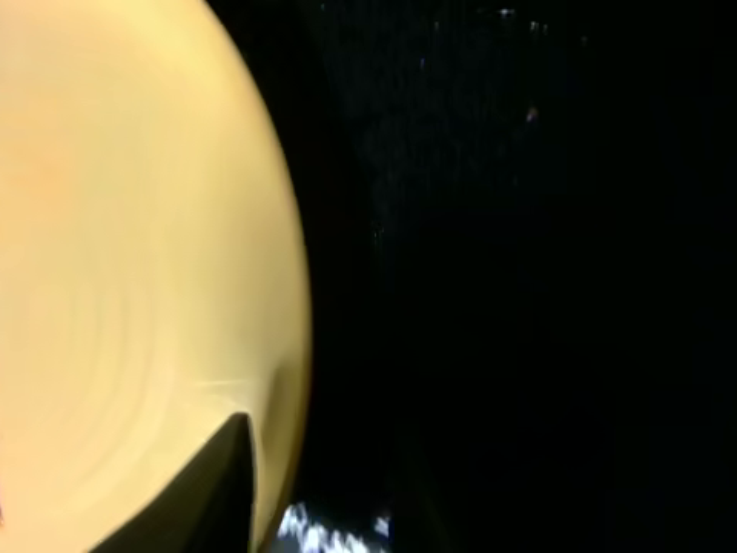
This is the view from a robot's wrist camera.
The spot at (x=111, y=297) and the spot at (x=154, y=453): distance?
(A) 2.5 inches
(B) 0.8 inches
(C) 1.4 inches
C
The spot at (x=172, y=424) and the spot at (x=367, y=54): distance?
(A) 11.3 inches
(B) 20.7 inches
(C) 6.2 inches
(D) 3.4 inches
D
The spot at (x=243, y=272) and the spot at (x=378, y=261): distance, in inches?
1.1 inches
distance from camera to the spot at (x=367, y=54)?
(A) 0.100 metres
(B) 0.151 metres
A
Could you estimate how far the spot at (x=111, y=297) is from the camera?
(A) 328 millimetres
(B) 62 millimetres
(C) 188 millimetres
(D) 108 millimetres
D
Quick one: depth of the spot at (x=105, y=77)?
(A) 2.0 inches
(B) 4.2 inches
B
